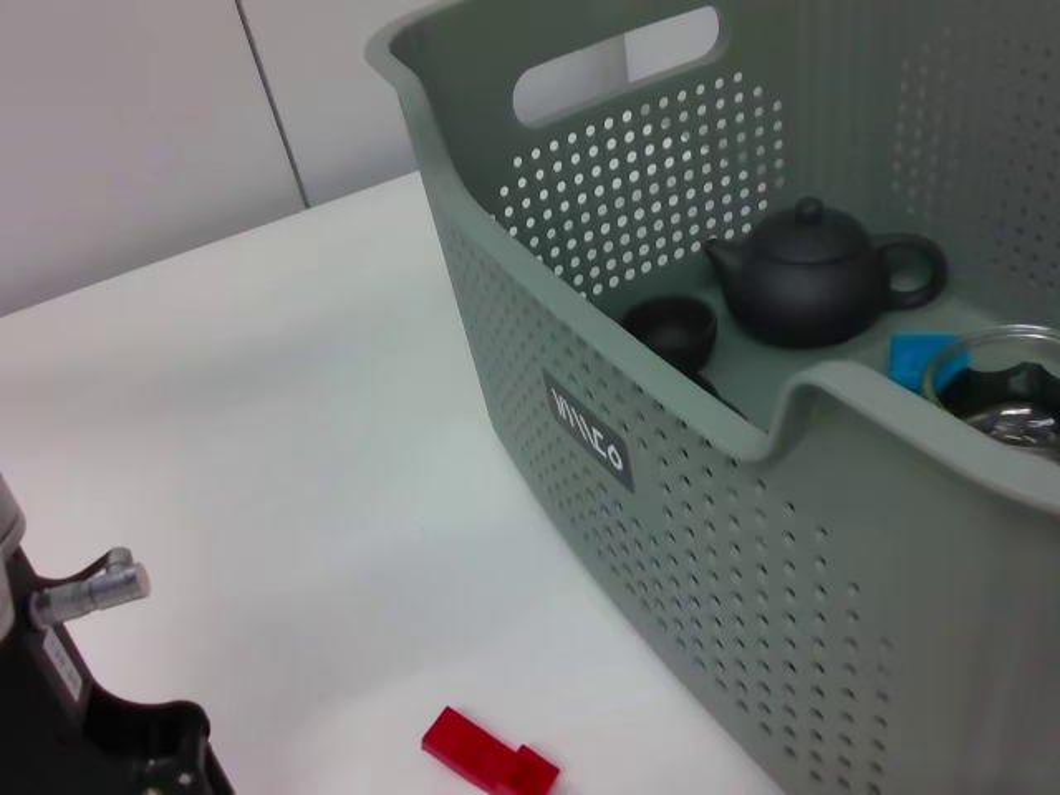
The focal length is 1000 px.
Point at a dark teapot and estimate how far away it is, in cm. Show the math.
Pixel: (807, 282)
Edge pixels: (731, 312), (903, 235)
Size in the image = √((903 - 731)² + (312 - 235)²) = 188 px
True size ≈ 9.4 cm
Depth = focal length · true size / size in the image = 1000 · 9.4 / 188 = 50.0 cm
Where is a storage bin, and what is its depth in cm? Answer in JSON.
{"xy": [837, 558], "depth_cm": 22.8}
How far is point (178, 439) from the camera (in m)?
0.54
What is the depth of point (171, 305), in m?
0.66
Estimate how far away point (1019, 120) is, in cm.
44.0
